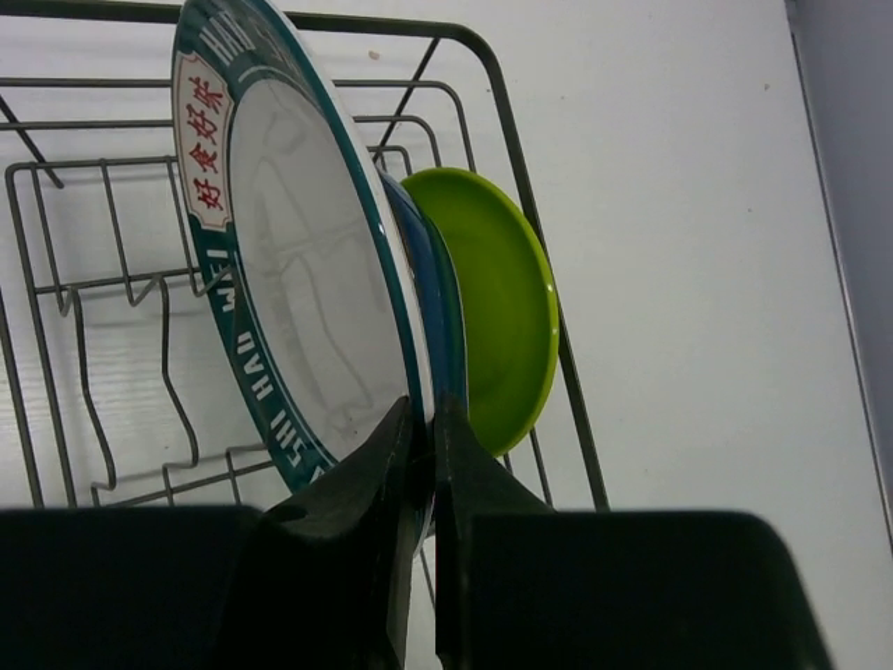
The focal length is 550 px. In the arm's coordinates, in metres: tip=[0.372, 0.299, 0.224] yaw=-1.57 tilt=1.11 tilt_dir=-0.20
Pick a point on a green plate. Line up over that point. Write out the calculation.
Green plate: at (509, 303)
Where the gripper would land: (320, 433)
Offset right in the image ≈ 0.065 m
Offset up in the image ≈ 0.055 m
Image right, in the arm's axes = (cos(yaw), sin(yaw)) = (cos(-1.57), sin(-1.57)) = (0.001, -1.000)
Image up, in the arm's axes = (-sin(yaw), cos(yaw)) = (1.000, 0.001)
Move = offset right * image right + offset up * image up = 0.065 * (0.001, -1.000) + 0.055 * (1.000, 0.001) = (0.055, -0.065) m
Goal = tip + move = (0.372, 0.299) + (0.055, -0.065) = (0.427, 0.234) m
Length of the move = sqrt(0.055^2 + (-0.065)^2) = 0.085 m
Lined up already (within 0.02 m)? 0.085 >= 0.02, so no
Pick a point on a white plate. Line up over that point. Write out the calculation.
White plate: at (296, 236)
Where the gripper would land: (320, 433)
Offset right in the image ≈ -0.032 m
Offset up in the image ≈ 0.069 m
Image right, in the arm's axes = (cos(yaw), sin(yaw)) = (cos(-1.57), sin(-1.57)) = (0.001, -1.000)
Image up, in the arm's axes = (-sin(yaw), cos(yaw)) = (1.000, 0.001)
Move = offset right * image right + offset up * image up = -0.032 * (0.001, -1.000) + 0.069 * (1.000, 0.001) = (0.069, 0.032) m
Goal = tip + move = (0.372, 0.299) + (0.069, 0.032) = (0.441, 0.331) m
Length of the move = sqrt(0.069^2 + 0.032^2) = 0.076 m
Lined up already (within 0.02 m)? 0.076 >= 0.02, so no
